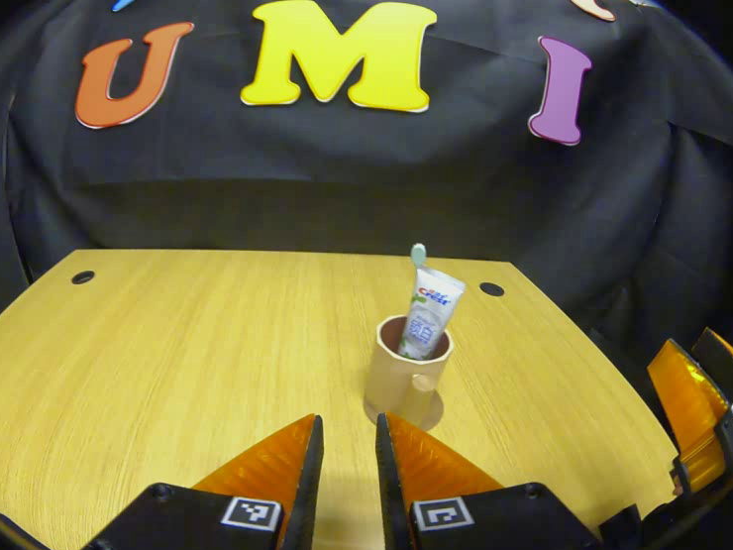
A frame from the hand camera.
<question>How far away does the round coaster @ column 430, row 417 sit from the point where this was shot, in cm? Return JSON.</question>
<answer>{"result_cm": 28.9}</answer>
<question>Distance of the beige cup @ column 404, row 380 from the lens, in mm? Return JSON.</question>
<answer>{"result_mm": 255}</answer>
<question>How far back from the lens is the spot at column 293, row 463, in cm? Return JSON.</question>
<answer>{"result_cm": 9.0}</answer>
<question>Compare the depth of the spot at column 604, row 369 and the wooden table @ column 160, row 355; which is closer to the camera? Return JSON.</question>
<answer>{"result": "wooden table @ column 160, row 355"}</answer>
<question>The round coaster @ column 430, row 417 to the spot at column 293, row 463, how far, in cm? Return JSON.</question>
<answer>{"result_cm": 23.8}</answer>
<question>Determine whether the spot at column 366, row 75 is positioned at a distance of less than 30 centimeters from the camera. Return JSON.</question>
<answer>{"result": false}</answer>
